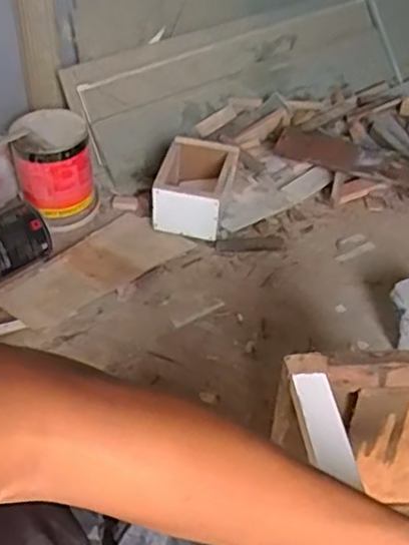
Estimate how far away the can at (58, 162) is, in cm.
128.1
